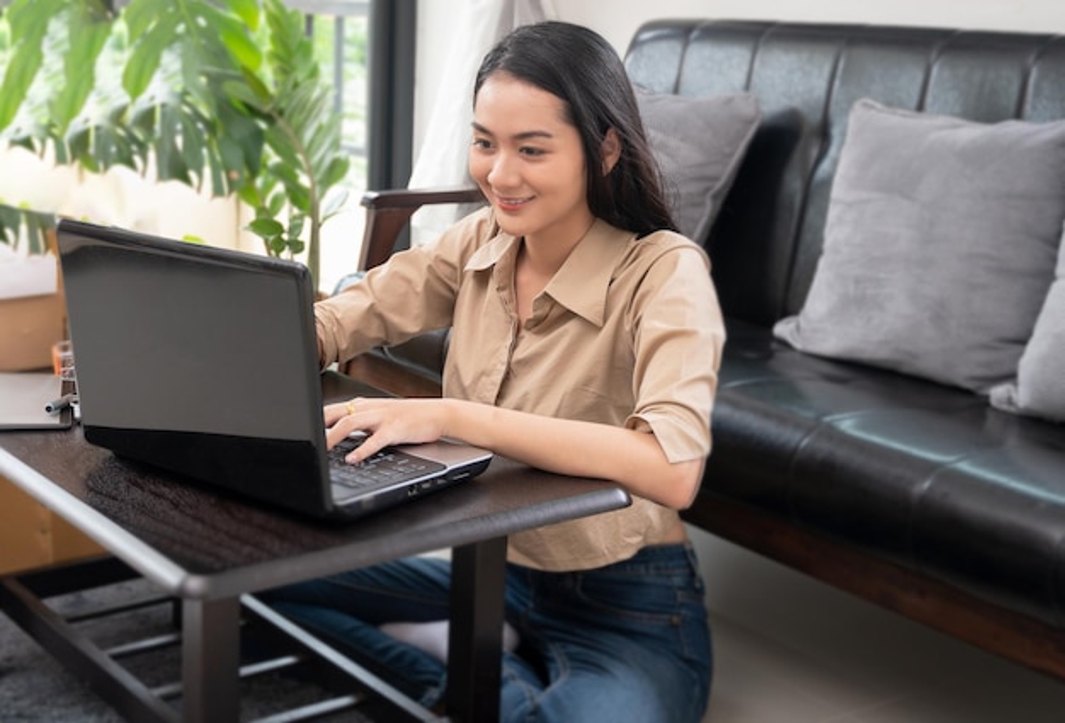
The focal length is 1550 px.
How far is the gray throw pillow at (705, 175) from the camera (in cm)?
295.9
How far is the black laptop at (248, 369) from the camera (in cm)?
134.1
